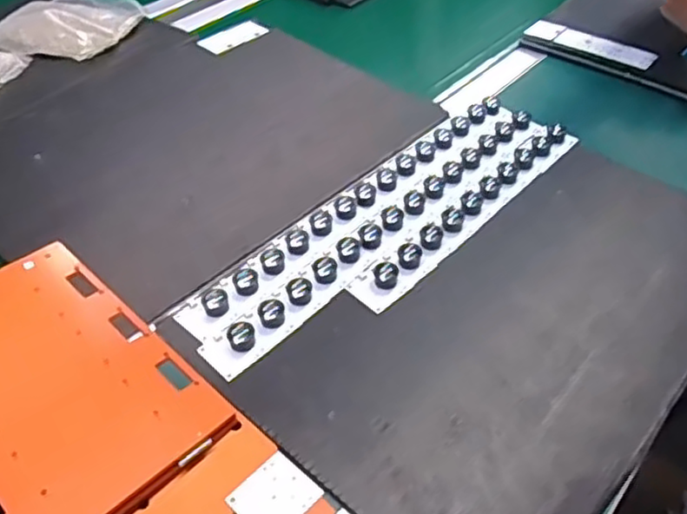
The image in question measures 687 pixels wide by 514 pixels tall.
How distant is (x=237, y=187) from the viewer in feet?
2.285

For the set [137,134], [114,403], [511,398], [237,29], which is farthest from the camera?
[237,29]

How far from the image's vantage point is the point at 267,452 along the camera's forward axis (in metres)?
0.453

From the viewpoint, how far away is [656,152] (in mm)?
834

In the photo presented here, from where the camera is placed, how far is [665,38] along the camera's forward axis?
3.224ft

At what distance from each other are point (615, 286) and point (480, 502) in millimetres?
246

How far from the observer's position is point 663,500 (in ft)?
3.083

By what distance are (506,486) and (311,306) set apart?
0.218 meters

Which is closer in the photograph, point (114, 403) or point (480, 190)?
point (114, 403)

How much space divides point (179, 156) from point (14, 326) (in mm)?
277

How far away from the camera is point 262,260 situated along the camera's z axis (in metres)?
0.609

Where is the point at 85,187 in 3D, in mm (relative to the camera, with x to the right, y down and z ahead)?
(-267, -73, 701)

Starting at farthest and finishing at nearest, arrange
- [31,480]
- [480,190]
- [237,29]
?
[237,29], [480,190], [31,480]

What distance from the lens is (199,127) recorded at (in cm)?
74.1

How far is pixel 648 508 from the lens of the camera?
936 millimetres

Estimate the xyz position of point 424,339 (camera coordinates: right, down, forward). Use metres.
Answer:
(0.067, 0.069, 0.553)

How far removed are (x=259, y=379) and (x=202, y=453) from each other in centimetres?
9.1

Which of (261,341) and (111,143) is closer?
(261,341)

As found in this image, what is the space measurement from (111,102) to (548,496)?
2.082 ft

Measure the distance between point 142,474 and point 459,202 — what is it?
0.386 metres

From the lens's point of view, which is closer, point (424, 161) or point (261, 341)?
point (261, 341)

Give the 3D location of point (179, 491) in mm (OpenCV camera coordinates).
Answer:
(-106, 151, 437)

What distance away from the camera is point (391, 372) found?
0.535 meters
